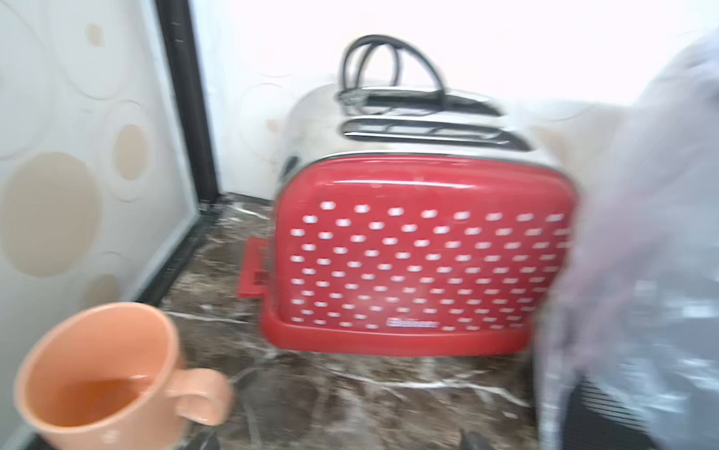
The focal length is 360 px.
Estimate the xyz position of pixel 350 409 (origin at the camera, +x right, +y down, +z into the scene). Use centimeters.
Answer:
(-0.8, 15.4, 31.1)

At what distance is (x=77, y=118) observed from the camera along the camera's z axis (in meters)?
0.316

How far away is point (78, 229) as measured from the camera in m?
0.332

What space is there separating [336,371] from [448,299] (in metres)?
0.124

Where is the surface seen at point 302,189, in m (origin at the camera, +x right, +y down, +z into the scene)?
(-0.040, -0.022, 0.249)

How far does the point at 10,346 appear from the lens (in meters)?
0.274

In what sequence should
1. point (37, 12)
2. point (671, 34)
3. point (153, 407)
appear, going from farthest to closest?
point (671, 34) → point (37, 12) → point (153, 407)

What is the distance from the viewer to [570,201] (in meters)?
0.268

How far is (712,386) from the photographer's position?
155 millimetres

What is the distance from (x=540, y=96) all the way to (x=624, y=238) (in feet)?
0.947

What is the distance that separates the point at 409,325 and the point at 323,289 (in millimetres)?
90

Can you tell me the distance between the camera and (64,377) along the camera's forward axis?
0.229 metres

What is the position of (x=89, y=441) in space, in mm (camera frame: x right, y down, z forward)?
(-158, 119, 194)

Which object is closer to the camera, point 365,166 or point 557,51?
point 365,166

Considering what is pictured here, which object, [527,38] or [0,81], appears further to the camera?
[527,38]

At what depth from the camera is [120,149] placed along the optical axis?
0.375 meters

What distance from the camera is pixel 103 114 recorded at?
1.136ft

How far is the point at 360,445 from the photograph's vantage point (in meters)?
0.290

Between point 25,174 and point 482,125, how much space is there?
0.372 m

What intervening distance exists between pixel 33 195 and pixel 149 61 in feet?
0.644

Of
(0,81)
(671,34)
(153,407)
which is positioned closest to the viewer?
(153,407)

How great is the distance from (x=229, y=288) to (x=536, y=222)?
30.9 centimetres
